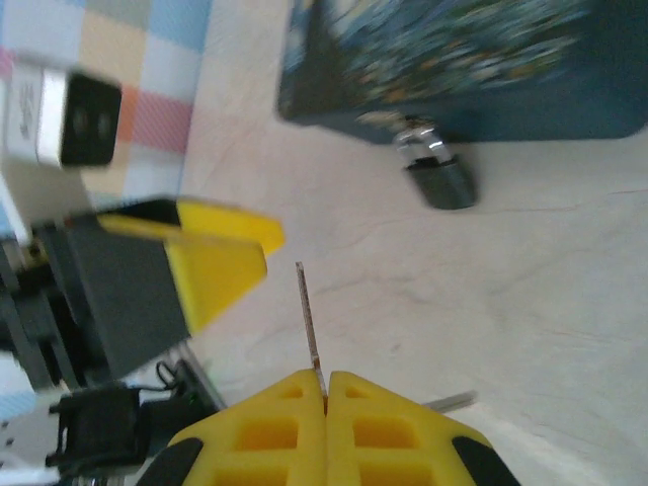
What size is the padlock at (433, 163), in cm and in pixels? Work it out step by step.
True span ≈ 5.0 cm
Edge pixels: (410, 127), (462, 208)
Apparent span = √((462 - 410)² + (208 - 127)²) = 96 px
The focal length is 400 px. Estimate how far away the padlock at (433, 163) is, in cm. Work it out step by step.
Depth = focal length · true span / apparent span = 400 · 5.0 / 96 = 20.8 cm
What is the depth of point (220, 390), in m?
0.449
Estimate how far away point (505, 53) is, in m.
0.121
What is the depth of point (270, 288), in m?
0.377
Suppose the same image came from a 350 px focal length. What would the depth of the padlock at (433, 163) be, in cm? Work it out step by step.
Depth = focal length · true span / apparent span = 350 · 5.0 / 96 = 18.2 cm
